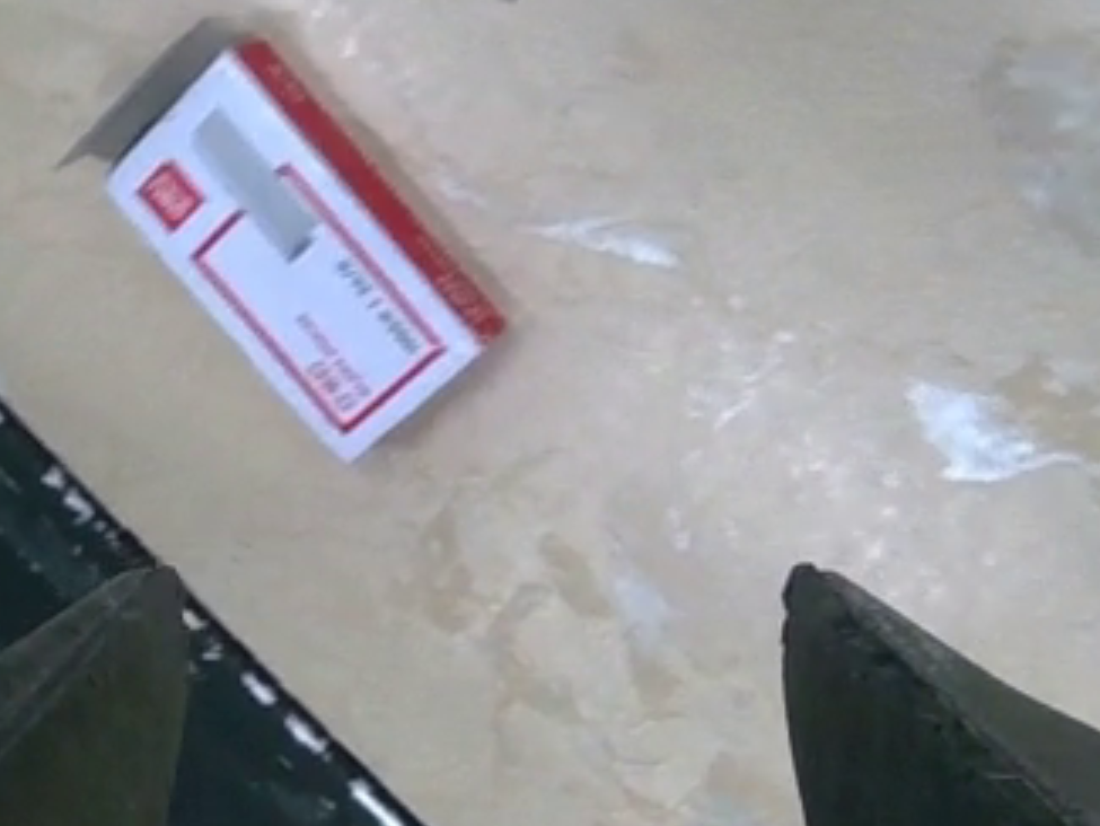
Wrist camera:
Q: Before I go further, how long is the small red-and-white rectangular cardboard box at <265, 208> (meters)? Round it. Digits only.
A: 0.08
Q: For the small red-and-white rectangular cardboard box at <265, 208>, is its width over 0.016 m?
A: yes
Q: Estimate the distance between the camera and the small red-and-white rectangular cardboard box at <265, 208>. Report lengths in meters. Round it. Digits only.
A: 0.26
